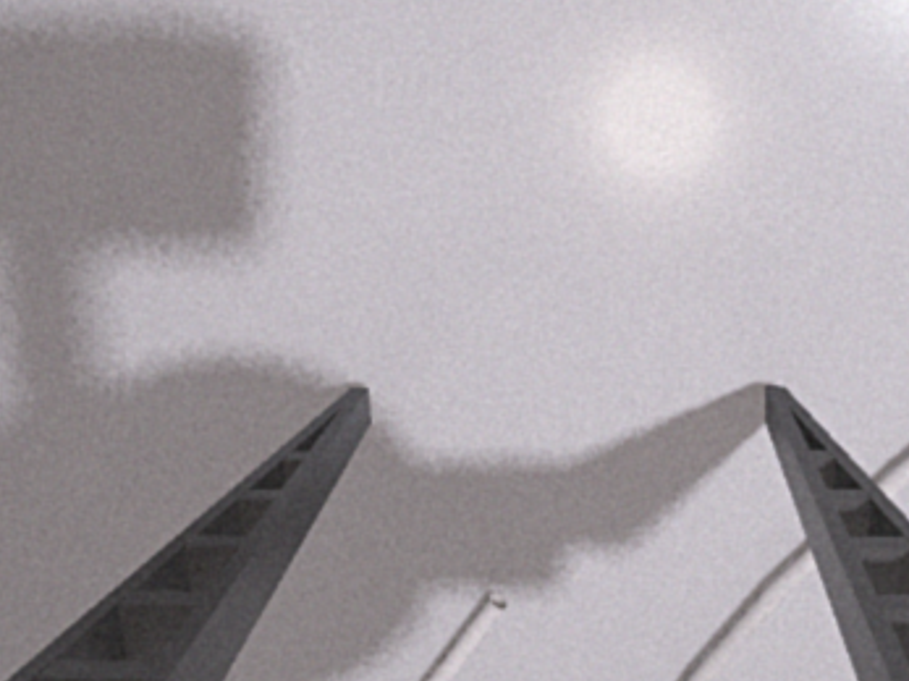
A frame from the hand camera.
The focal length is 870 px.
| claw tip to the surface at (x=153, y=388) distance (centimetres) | 8 |
